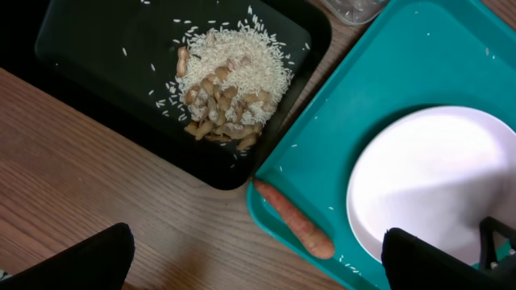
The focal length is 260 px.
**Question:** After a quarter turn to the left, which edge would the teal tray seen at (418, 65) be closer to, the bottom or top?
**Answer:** Top

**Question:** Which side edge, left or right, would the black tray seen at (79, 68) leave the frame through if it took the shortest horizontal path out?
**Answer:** Left

